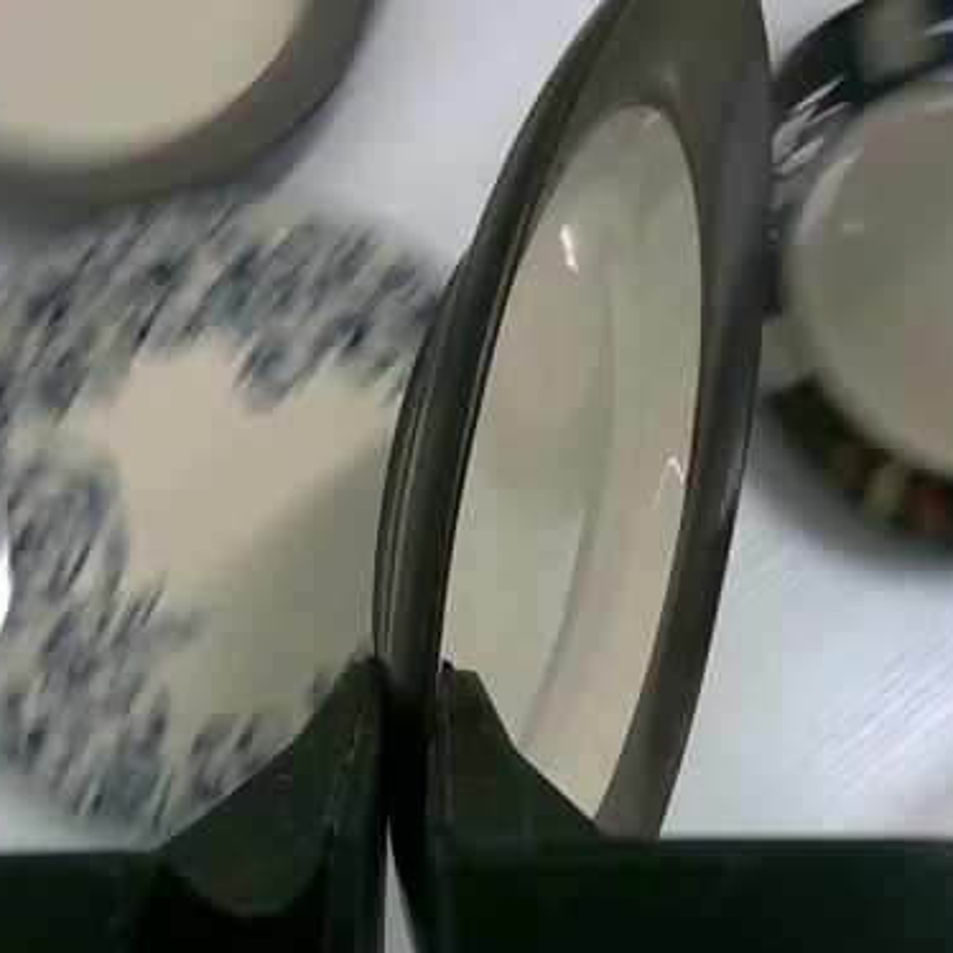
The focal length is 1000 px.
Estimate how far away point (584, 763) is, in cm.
24.4
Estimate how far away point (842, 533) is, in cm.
37.6
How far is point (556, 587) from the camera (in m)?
0.227
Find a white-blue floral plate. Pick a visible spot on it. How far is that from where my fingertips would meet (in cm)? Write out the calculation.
Where the fingertips would meet: pixel (421, 696), depth ≈ 14.9 cm
White-blue floral plate: pixel (136, 493), depth ≈ 34.4 cm
Ahead = object depth - fingertip depth = 34.4 - 14.9 = 19.5 cm
Right of the fingertips ≈ -10.7 cm
Down from the fingertips ≈ -4.6 cm
Straight-line distance = sqrt(ahead^2 + right^2 + down^2) = sqrt(19.5^2 + (-10.7)^2 + (-4.6)^2) = 22.7 cm
